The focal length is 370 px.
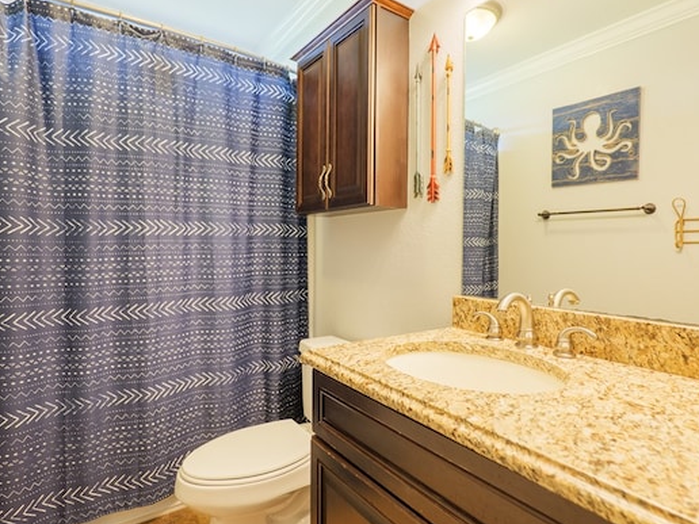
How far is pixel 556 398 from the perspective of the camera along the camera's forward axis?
666 mm

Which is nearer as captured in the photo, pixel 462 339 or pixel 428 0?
pixel 462 339

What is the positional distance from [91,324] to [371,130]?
1.33 meters

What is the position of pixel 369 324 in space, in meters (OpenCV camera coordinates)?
(0.10, 0.29, 1.71)

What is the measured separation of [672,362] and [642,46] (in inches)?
29.3

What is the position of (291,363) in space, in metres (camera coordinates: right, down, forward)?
(-0.30, 0.54, 2.00)

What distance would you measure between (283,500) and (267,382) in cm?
62

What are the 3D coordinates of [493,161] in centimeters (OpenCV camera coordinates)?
(49, -34, 122)

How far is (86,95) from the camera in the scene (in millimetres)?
1509

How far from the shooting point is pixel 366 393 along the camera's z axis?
784mm

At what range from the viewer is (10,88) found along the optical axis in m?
1.39

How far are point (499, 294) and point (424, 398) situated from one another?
0.63 m

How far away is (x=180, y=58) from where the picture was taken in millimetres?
1677

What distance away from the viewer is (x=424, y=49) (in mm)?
1374

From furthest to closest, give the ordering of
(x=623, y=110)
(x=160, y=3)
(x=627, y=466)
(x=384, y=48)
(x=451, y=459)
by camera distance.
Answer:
(x=160, y=3) → (x=384, y=48) → (x=623, y=110) → (x=451, y=459) → (x=627, y=466)

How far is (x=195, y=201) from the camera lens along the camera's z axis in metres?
1.72

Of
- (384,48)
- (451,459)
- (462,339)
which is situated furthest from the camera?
(384,48)

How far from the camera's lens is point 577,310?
0.99 meters

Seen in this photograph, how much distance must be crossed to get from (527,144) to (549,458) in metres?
0.93

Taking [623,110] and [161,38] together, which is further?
[161,38]

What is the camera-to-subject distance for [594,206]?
960 mm

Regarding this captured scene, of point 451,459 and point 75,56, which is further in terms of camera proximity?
point 75,56

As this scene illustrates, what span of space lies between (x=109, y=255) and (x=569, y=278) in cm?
168
